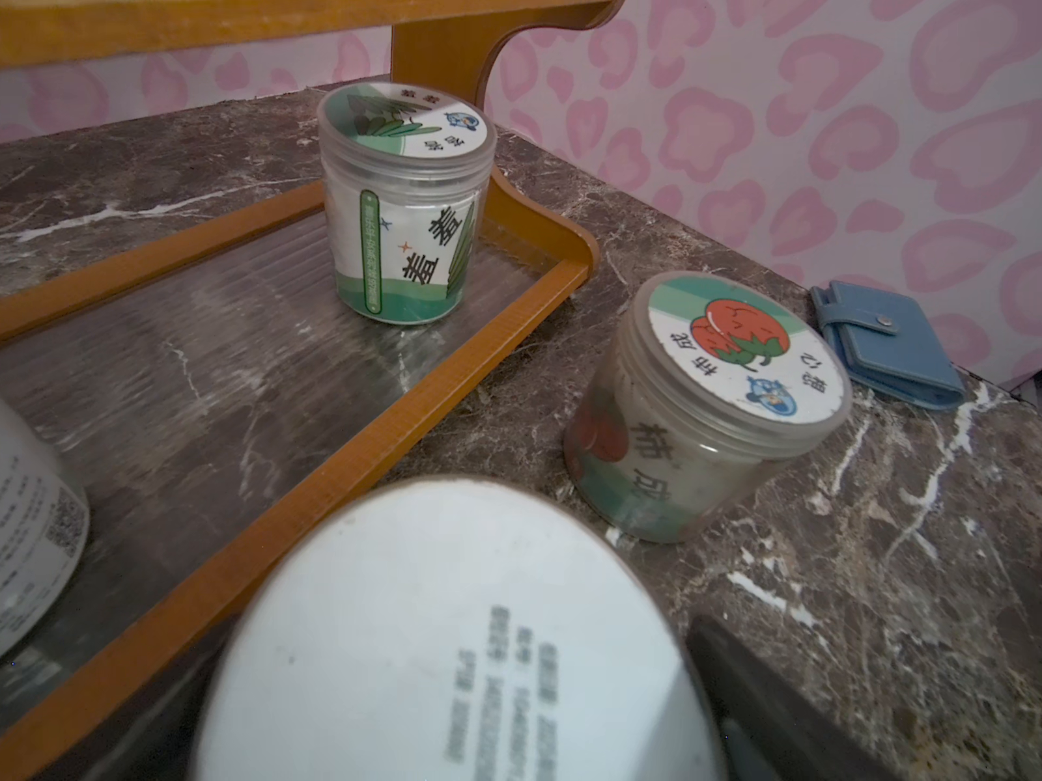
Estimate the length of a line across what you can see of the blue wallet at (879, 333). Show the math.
Actual span ≈ 11.1 cm
Endpoints: (844, 282), (932, 409)
Span in the image = √((932 - 844)² + (409 - 282)²) = 155 px
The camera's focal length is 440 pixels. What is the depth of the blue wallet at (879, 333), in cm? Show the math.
Distance = focal length · actual span / span in the image = 440 · 11.1 / 155 = 31.5 cm
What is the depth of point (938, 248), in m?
0.39
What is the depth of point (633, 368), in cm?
17.1
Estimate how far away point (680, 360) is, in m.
0.16
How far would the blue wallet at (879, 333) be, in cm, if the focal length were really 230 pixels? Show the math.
Distance = focal length · actual span / span in the image = 230 · 11.1 / 155 = 16.5 cm
